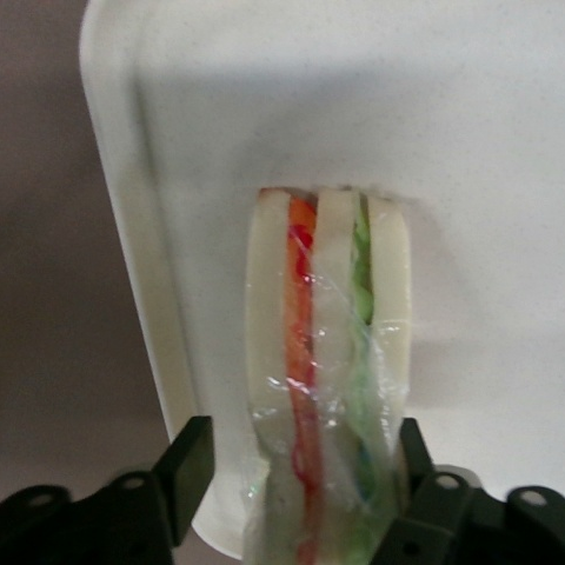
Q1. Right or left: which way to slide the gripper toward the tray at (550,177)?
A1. Right

